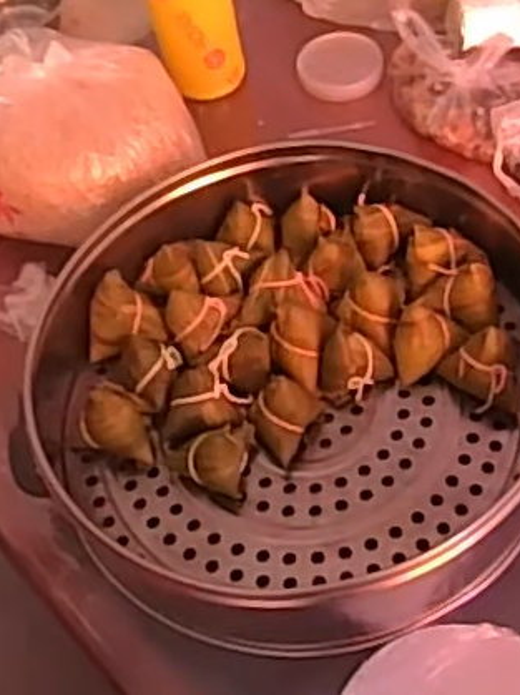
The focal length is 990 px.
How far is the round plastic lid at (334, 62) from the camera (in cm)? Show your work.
Edge pixels: (295, 66), (383, 66)
Actual size ≈ 10.9 cm
Size in the image = 383 − 295 = 88 px
Distance from the camera = focal length × actual size ÷ size in the image = 990 × 10.9 ÷ 88 = 122.6 cm
